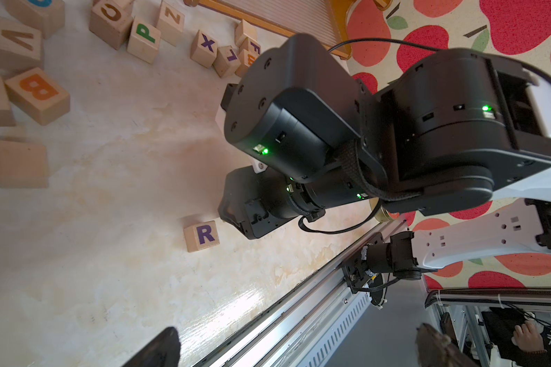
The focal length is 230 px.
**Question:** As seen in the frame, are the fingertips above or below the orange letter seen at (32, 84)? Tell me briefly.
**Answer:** In the frame, the fingertips are below the orange letter seen at (32, 84).

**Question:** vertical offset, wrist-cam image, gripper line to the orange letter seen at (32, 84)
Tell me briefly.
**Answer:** You need 84 mm up.

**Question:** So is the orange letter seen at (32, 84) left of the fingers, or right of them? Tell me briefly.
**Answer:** For the orange letter seen at (32, 84), it's left.

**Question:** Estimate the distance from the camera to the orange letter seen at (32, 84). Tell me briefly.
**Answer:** About 204 mm.

